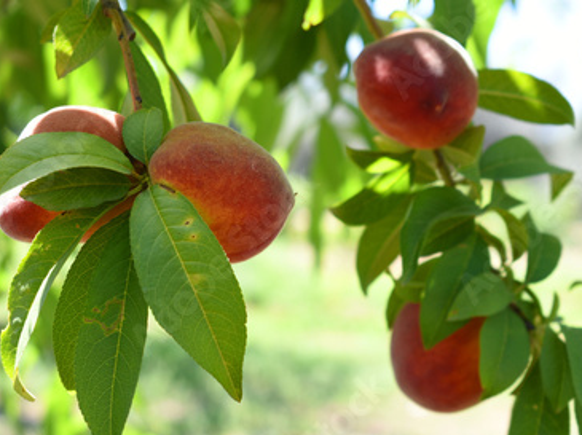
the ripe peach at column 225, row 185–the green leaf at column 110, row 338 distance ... 8.2 cm
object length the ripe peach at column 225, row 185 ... 6.4 cm
